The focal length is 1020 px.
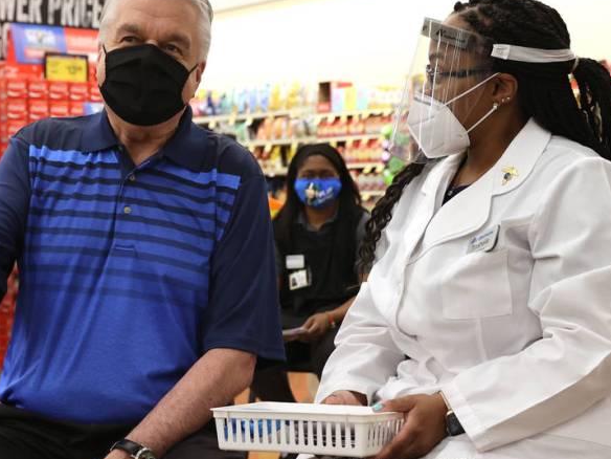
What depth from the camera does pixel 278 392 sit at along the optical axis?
4.03 m

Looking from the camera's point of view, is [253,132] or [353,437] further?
[253,132]

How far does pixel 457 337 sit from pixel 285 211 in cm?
273

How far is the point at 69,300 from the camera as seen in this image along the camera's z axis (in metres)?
1.89

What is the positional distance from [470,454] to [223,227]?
2.12ft

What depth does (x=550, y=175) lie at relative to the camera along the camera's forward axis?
1.78 m

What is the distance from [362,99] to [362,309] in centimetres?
794

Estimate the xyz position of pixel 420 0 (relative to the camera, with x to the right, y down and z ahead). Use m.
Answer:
(1.25, -2.51, 11.23)

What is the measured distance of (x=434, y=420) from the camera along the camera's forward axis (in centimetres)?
168

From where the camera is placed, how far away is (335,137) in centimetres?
999

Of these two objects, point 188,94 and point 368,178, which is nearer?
point 188,94

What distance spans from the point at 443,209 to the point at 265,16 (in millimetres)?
11296

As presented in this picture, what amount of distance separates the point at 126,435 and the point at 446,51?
943mm

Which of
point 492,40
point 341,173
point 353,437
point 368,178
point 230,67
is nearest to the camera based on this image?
point 353,437

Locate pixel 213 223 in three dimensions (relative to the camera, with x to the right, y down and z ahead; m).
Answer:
(-0.18, -0.01, 1.97)

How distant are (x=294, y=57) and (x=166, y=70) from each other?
10787 millimetres

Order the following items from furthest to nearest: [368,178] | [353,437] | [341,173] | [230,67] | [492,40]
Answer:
[230,67] > [368,178] > [341,173] > [492,40] > [353,437]

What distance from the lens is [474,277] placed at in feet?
5.74

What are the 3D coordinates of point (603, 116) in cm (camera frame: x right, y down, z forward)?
(57, -22, 197)

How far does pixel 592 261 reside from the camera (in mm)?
1672

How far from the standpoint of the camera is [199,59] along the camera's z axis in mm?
2052

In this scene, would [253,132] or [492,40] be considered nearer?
[492,40]

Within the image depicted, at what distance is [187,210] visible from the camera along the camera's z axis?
77.0 inches
